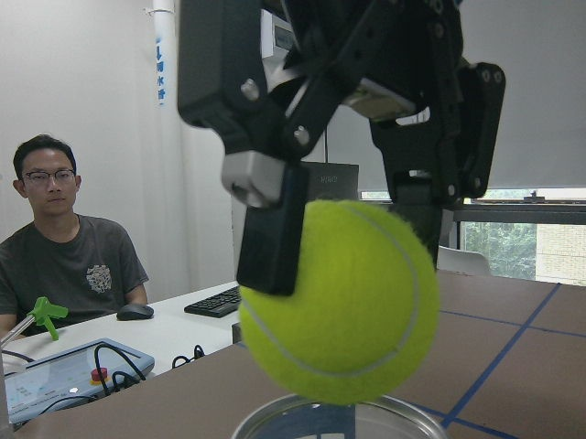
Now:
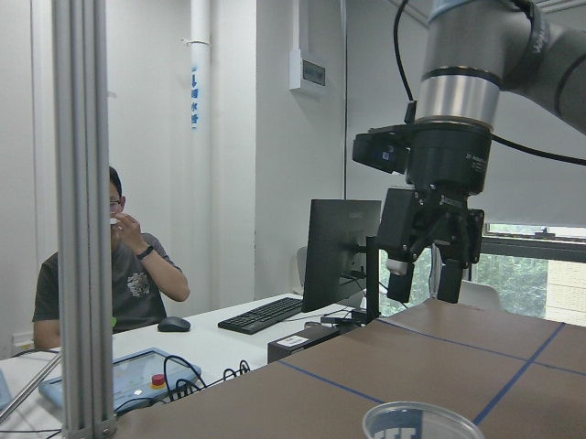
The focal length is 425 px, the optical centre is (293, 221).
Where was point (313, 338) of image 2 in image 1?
hidden
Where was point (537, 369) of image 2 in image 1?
[533, 335]
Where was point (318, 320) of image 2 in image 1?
hidden
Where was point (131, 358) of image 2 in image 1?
[74, 351]
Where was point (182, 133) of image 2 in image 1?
[149, 112]
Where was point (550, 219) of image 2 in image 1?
[541, 180]
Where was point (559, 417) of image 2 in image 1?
[561, 389]
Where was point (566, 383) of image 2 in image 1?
[566, 349]
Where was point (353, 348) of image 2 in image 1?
hidden
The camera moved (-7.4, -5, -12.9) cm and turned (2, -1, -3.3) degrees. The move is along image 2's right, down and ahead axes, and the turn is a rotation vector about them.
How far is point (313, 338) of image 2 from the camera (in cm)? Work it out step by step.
In image 1: hidden, so can't triangulate
Depth ≈ 108.7 cm
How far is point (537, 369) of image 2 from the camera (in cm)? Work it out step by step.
In image 1: (533, 335)
Lens distortion: small
With the camera's turn undone = (533, 335) rotated by (-2, 1, 3.3) degrees = (538, 366)
Parallax in y = 366 - 369 = -3 px, too small to triangulate
Depth ≈ 90.1 cm
